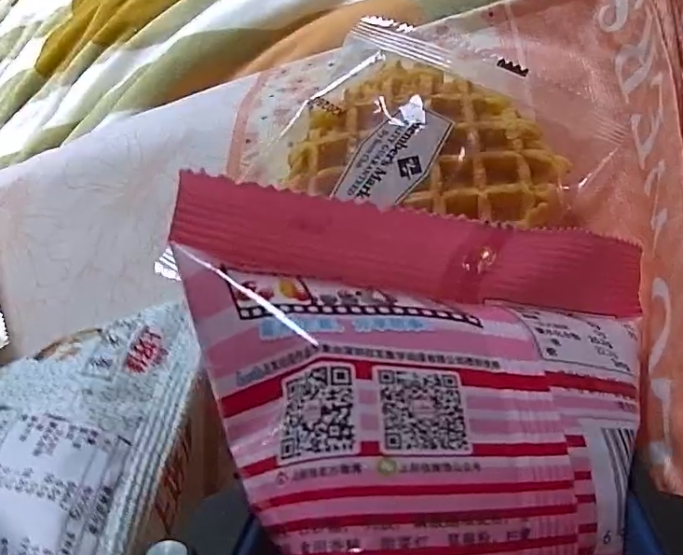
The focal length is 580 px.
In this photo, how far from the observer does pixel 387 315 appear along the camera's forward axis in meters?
0.09

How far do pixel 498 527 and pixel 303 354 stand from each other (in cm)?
4.0

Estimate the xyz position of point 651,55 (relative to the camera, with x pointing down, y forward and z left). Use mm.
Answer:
(-72, 151, -95)

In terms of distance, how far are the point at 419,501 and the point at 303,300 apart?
0.04 m

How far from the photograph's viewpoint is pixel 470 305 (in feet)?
0.33

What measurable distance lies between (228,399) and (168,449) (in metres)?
0.04

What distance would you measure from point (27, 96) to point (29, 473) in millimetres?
684

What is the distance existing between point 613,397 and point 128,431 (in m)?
0.10

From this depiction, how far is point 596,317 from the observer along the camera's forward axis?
105 millimetres

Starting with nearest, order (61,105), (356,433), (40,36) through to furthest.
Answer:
1. (356,433)
2. (61,105)
3. (40,36)

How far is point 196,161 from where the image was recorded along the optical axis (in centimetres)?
22.0

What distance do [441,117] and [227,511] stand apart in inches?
4.32

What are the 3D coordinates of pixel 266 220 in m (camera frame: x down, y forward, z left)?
(-0.009, 0.095, 0.013)

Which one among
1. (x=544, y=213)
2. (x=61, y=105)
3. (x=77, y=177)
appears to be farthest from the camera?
(x=61, y=105)

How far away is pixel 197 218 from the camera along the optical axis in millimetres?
93

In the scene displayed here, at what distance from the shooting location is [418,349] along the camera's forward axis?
0.09m

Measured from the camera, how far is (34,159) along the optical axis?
0.28m

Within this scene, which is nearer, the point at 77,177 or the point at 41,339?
the point at 41,339

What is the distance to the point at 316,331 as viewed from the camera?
0.292 feet

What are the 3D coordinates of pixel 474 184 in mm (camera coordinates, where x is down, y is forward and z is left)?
(-24, 142, -34)

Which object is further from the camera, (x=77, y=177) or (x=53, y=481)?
(x=77, y=177)

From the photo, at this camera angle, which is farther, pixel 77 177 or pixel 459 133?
pixel 77 177

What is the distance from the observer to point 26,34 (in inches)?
27.91
